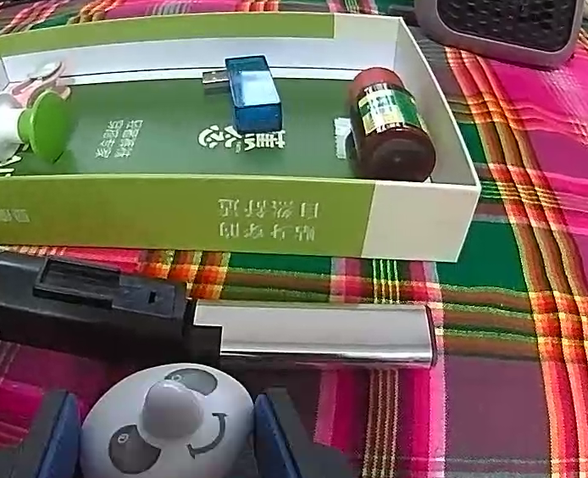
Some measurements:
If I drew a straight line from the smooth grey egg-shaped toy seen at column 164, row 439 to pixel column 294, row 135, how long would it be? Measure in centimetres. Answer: About 16.4 cm.
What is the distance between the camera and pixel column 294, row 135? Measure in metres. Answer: About 0.238 m.
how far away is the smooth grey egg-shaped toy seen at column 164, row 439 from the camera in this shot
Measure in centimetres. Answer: About 10.4 cm.
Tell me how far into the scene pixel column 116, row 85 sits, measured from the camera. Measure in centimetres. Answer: About 27.2 cm.
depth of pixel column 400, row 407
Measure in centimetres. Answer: About 14.8 cm.
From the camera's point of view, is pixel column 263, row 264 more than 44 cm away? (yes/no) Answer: No.
